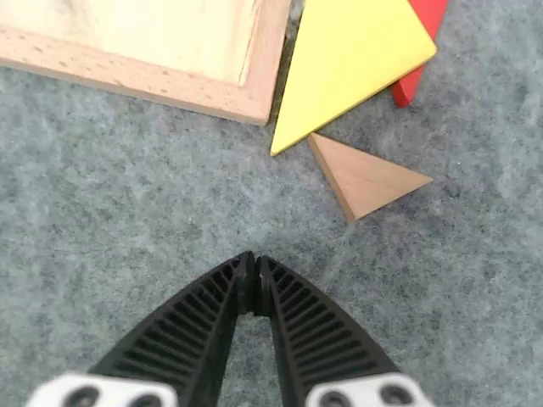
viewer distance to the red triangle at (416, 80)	14.5 cm
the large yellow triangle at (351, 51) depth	13.6 cm
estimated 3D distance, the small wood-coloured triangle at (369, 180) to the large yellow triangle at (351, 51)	4.6 cm
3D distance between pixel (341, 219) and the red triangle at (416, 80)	5.9 cm
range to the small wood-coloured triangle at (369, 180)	13.8 cm
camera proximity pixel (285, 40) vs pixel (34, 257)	Pixel (34, 257)
